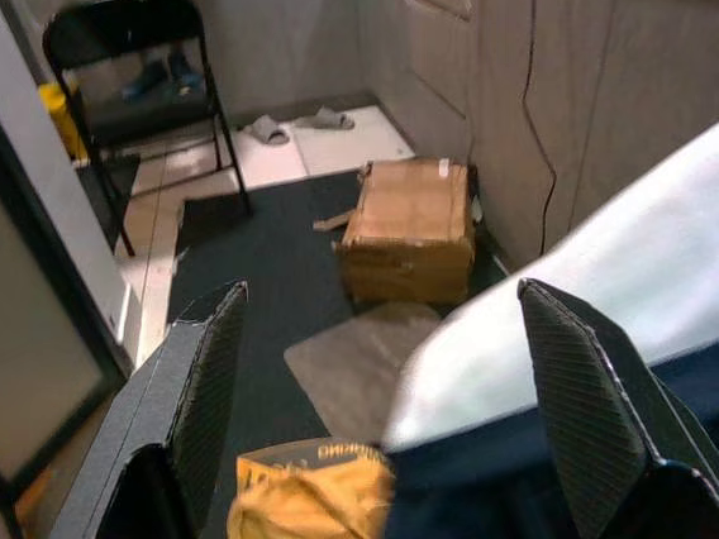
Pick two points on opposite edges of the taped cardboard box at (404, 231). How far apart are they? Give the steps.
Actual span ≈ 26.6 cm
Edges: (347, 231), (472, 231)
Span in pixels = 472 - 347 = 125 px
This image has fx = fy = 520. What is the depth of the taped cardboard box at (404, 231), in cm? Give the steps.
Depth = focal length × actual span / span in pixels = 520 × 26.6 / 125 = 110.7 cm
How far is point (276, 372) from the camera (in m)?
1.061
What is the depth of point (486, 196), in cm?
120.8
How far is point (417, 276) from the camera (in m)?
1.105
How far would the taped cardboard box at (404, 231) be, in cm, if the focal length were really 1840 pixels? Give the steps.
Depth = focal length × actual span / span in pixels = 1840 × 26.6 / 125 = 391.6 cm
